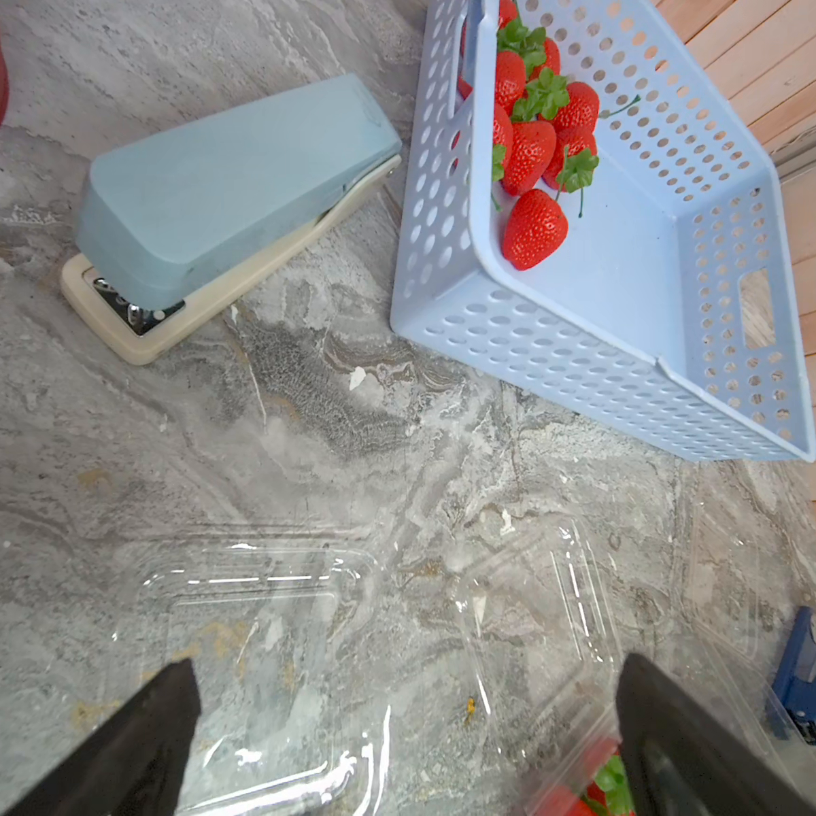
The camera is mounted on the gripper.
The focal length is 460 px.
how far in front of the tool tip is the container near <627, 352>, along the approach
14.2 centimetres.

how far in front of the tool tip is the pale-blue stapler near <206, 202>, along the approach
8.3 centimetres.

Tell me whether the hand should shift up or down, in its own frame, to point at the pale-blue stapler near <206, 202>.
Up.

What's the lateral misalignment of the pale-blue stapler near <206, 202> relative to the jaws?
5.8 centimetres left.

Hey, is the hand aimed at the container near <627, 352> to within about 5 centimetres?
Nope.

